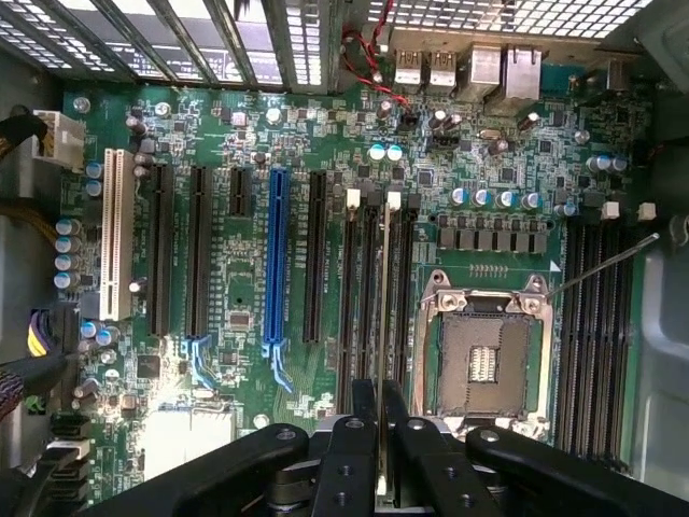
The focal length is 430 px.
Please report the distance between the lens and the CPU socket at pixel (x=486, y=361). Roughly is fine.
About 0.23 meters.
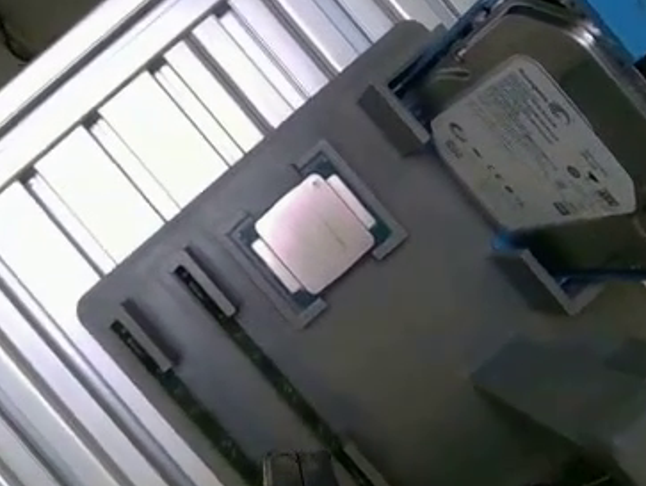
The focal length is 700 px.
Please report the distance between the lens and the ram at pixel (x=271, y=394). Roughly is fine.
About 0.32 meters.
